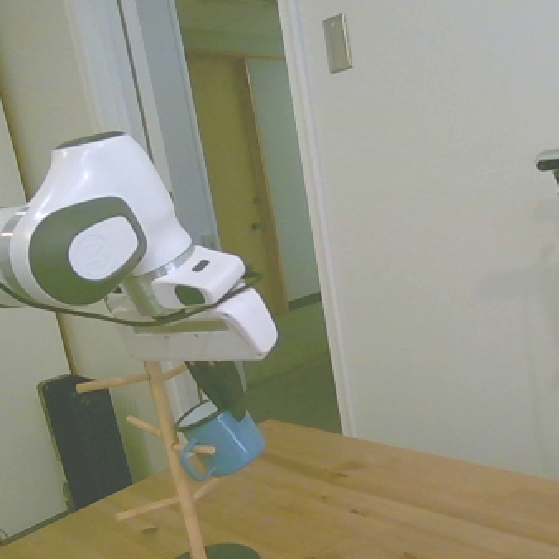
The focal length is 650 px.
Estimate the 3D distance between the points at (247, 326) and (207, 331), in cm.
5.8
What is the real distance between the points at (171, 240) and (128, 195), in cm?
6.1
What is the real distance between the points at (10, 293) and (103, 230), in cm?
10.8
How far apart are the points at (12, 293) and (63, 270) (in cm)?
7.7
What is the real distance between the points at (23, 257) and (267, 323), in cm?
23.5
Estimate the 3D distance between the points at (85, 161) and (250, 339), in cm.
22.4
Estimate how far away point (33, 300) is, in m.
0.584
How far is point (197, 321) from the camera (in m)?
0.695
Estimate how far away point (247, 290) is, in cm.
67.4
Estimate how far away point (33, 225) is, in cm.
54.6
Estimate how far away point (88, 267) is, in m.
0.564
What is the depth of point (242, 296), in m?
0.666
